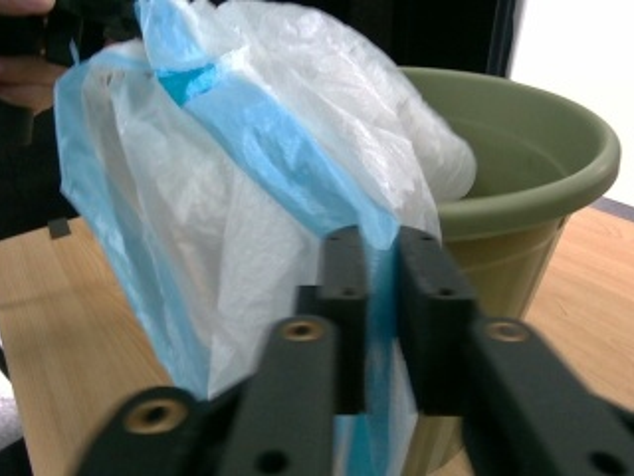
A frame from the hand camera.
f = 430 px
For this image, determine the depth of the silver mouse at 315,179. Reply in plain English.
No silver mouse in view, so I can't say.
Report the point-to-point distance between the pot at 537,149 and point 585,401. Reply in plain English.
Close to 223 millimetres.
